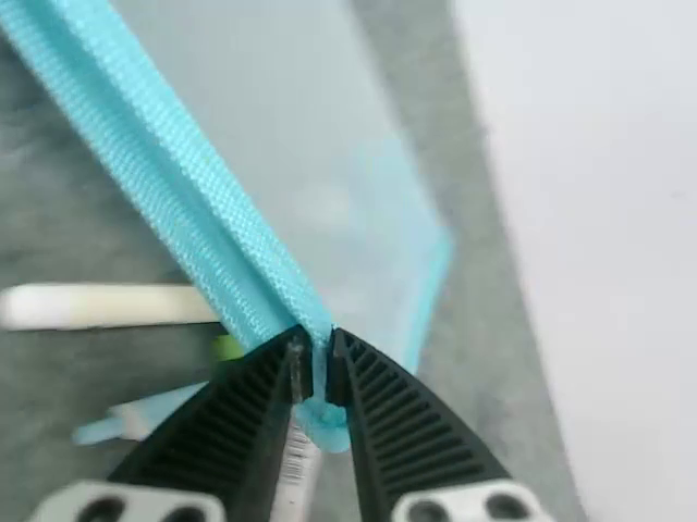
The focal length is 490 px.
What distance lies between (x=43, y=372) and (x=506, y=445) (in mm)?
336

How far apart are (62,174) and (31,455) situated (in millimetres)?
75

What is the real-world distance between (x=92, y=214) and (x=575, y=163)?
35.5 cm

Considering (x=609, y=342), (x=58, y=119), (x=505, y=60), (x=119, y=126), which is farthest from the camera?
(x=609, y=342)

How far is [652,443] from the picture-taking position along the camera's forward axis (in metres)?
0.444

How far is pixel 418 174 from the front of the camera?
1.021ft

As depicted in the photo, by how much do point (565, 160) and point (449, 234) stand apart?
132 mm

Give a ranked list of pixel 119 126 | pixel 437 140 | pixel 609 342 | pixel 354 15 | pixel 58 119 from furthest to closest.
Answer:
pixel 609 342 > pixel 437 140 > pixel 354 15 > pixel 58 119 > pixel 119 126

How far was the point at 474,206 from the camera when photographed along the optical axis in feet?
1.259

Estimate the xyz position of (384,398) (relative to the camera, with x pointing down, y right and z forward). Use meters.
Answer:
(0.029, 0.005, 0.104)

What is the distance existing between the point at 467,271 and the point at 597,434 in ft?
0.801

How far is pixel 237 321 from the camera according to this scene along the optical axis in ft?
0.429

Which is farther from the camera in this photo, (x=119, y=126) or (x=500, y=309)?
(x=500, y=309)

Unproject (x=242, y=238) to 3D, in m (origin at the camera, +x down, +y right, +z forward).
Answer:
(-0.006, -0.029, 0.120)

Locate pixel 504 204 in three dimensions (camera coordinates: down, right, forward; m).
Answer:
(-0.050, 0.129, 0.439)

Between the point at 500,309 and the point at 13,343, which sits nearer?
the point at 13,343

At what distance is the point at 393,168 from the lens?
0.941 feet

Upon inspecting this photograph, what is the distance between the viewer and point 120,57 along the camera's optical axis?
0.344 feet

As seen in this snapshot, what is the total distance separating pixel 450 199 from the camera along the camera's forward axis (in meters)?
0.348

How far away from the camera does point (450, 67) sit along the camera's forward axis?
1.222 ft

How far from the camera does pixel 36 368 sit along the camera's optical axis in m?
0.128

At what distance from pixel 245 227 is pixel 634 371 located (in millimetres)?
419

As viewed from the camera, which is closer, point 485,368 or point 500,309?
point 485,368
